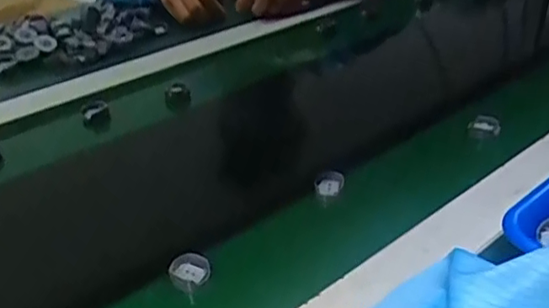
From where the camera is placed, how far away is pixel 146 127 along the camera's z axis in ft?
2.268

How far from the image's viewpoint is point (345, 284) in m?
0.395

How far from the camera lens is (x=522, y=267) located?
26.8 cm

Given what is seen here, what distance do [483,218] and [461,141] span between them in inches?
5.82

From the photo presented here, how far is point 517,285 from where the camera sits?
26.2 centimetres

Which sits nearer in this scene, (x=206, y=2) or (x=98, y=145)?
(x=98, y=145)

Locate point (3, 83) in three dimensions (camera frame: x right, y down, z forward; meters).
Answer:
(-0.340, -0.088, 0.725)

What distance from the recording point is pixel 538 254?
0.892 feet

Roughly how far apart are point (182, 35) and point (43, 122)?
30.4cm

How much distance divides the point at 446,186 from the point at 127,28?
489 millimetres

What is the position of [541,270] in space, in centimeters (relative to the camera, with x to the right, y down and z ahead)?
(12.3, 5.4, 26.5)

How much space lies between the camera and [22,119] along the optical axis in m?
0.634

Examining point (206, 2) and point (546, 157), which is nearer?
point (546, 157)

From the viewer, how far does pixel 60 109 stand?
636 mm

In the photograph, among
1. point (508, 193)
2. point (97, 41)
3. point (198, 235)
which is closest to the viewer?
point (508, 193)

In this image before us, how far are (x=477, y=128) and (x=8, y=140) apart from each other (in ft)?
1.639

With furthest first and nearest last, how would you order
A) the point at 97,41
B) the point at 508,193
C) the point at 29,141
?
the point at 97,41, the point at 29,141, the point at 508,193

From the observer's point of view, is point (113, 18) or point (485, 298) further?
point (113, 18)

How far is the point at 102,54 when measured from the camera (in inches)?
30.14

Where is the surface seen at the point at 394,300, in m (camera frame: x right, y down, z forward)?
(0.061, 0.074, 0.294)

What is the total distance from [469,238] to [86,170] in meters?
0.435

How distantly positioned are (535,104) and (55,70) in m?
0.597

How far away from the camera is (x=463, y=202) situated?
17.95 inches
